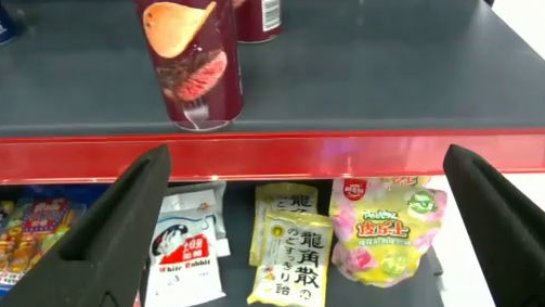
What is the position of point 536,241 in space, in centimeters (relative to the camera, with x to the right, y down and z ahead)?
(6.3, 2.1, 8.3)

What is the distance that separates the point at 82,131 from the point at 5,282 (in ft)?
1.616

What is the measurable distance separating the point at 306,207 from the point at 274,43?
392 millimetres

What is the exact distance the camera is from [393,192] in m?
0.535

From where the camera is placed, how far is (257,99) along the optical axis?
1.046 ft

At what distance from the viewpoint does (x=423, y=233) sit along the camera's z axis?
538mm

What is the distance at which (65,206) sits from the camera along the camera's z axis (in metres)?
0.715

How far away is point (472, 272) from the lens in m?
1.211

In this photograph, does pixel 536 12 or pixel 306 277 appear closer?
pixel 306 277

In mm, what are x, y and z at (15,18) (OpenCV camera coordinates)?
(-342, -179, 488)

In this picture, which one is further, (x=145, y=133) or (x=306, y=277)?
(x=306, y=277)

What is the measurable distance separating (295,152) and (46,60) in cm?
30.7

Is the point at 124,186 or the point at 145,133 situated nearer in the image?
the point at 124,186

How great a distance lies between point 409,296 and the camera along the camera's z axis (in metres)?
0.601

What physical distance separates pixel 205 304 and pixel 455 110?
0.497 metres

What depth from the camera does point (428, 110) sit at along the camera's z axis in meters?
0.299

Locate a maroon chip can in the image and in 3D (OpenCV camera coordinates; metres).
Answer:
(191, 49), at (-0.053, -0.068, 0.239)

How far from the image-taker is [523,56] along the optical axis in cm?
36.1
